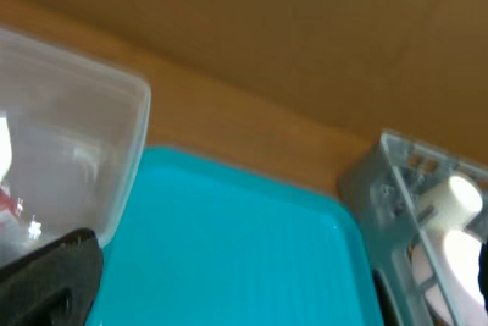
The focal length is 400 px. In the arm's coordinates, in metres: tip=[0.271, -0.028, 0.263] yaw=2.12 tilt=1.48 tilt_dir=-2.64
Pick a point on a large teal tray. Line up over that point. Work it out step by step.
Large teal tray: at (236, 255)
Where the gripper would land: below the image
Error right in the image ≈ 0.081 m
Error up in the image ≈ 0.206 m
Image right, in the arm's axes = (cos(yaw), sin(yaw)) = (cos(2.12), sin(2.12)) = (-0.522, 0.853)
Image up, in the arm's axes = (-sin(yaw), cos(yaw)) = (-0.853, -0.522)
Move = error right · image right + error up · image up = 0.081 · (-0.522, 0.853) + 0.206 · (-0.853, -0.522) = (-0.218, -0.038) m
Target = tip + move = (0.271, -0.028) + (-0.218, -0.038) = (0.053, -0.066) m
Distance to move = √((-0.218)² + (-0.038)²) = 0.221 m
Lined up already (within 0.02 m)? 0.221 ≥ 0.02, so no
